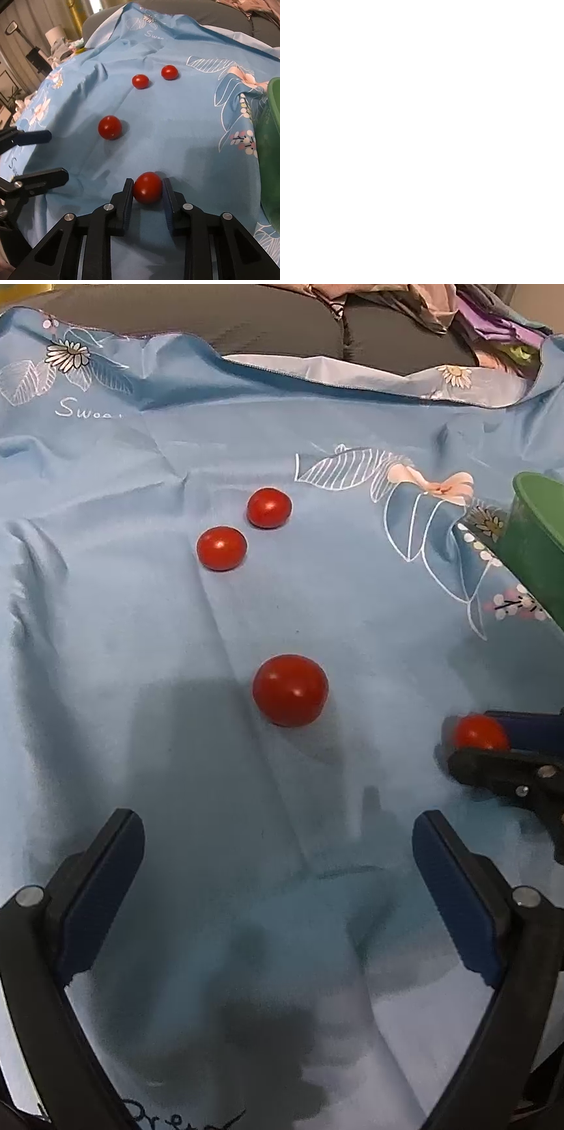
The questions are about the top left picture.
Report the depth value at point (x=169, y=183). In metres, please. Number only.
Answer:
0.104
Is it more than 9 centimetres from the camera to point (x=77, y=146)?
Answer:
Yep.
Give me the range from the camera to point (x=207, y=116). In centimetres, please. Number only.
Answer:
16.0
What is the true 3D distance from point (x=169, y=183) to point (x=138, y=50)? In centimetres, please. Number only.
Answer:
29.7
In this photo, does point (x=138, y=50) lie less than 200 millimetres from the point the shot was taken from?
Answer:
Nope.
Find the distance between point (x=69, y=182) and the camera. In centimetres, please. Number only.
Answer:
13.8
